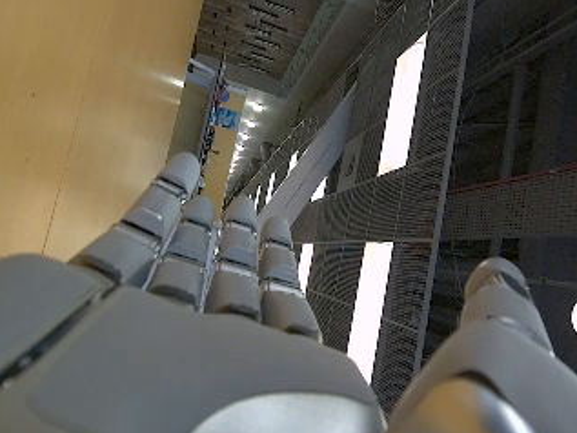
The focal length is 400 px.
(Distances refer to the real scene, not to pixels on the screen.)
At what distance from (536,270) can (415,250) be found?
34.56 inches

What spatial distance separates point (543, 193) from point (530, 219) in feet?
0.478

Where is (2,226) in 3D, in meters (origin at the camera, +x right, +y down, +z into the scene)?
(-0.239, 0.008, 0.353)

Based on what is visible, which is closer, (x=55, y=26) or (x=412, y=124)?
(x=55, y=26)

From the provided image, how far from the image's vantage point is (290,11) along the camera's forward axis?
5879 millimetres

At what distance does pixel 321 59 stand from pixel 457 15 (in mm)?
3425

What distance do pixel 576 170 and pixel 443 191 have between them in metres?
0.862

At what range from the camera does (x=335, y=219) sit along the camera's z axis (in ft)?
15.056

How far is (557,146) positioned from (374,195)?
5.381 feet

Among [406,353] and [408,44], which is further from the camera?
[408,44]

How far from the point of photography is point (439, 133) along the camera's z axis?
3010 mm

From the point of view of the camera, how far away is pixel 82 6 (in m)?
0.413

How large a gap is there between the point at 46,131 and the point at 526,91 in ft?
10.646

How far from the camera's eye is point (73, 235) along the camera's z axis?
1.766 ft

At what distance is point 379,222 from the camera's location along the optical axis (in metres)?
3.580

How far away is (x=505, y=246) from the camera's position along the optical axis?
262.7 centimetres

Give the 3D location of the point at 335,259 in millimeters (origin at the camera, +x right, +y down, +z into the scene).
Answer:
(534, 437, 4405)

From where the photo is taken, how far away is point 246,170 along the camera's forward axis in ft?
22.734

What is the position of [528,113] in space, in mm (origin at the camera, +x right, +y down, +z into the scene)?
(1721, -677, 2799)

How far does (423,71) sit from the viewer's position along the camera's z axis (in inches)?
136.45

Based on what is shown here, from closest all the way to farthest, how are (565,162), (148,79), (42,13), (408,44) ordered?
(42,13) → (148,79) → (565,162) → (408,44)

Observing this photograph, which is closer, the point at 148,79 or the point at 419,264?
the point at 148,79

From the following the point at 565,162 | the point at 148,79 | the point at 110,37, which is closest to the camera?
the point at 110,37
